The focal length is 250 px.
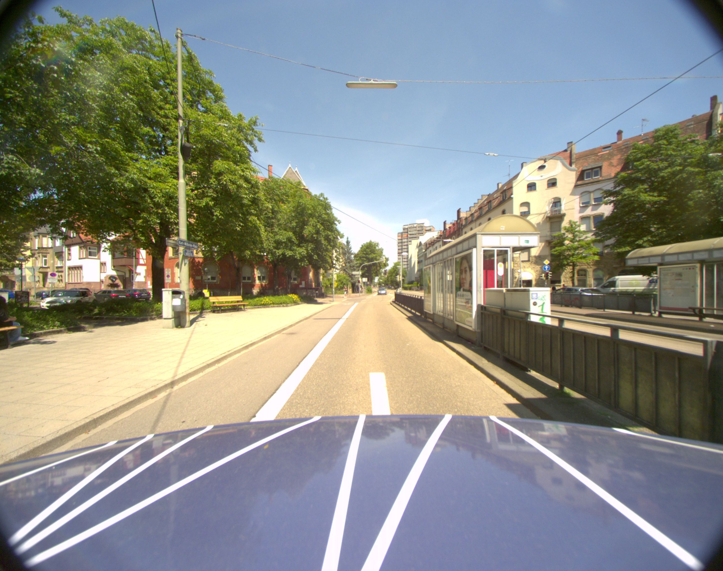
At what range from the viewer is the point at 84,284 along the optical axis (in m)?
41.1

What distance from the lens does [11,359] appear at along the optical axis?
17.0ft

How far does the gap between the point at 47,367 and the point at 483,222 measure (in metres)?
55.2

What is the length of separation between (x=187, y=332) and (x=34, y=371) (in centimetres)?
398

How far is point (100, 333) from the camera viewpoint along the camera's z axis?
7981 millimetres

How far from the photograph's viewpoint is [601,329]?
915 cm

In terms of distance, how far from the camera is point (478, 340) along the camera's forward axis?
5.60 m

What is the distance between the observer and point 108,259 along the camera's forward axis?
41282 millimetres

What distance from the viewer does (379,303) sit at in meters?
25.5

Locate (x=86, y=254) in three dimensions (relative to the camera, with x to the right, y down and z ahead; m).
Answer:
(-44.95, -5.49, 41.23)

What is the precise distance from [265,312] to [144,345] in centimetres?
827

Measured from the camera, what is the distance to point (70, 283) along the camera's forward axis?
43007 millimetres

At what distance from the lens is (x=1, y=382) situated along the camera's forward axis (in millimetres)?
4106

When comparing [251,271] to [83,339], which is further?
[251,271]

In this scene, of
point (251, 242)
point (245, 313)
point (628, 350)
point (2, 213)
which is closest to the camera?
point (628, 350)

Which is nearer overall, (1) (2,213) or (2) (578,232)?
(1) (2,213)

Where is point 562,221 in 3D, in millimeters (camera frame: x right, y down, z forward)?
(28005, -9342, 35558)

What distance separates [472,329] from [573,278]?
3609 cm

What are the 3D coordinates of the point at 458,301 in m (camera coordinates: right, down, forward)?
(2.46, 0.33, 6.54)

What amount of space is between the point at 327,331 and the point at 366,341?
93.9 inches

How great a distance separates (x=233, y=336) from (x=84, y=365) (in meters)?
3.44

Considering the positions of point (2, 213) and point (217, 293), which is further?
point (217, 293)

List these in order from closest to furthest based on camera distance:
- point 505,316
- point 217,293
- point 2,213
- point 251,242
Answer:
point 505,316 → point 2,213 → point 251,242 → point 217,293
